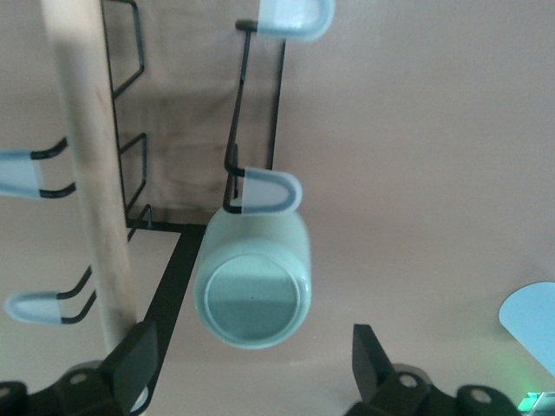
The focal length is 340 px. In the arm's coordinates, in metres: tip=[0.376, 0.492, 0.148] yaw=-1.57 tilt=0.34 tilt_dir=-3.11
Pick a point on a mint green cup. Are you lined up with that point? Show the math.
Mint green cup: pixel (253, 282)
Spot straight below the gripper: (258, 306)
Offset right in the picture ≈ -0.002 m
Offset up in the picture ≈ 0.014 m
Picture right, in the arm's axes = (cos(yaw), sin(yaw)) = (cos(-1.57), sin(-1.57)) = (0.001, -1.000)
Picture up, in the arm's axes = (-sin(yaw), cos(yaw)) = (1.000, 0.001)
Move = offset right × picture right + offset up × picture up = -0.002 × (0.001, -1.000) + 0.014 × (1.000, 0.001) = (0.014, 0.002) m
Target = tip + move = (0.376, 0.492) + (0.014, 0.002) = (0.390, 0.494) m
Length of the move = √(0.014² + 0.002²) = 0.014 m
Lined up (within 0.02 m)? 0.014 < 0.02, so yes
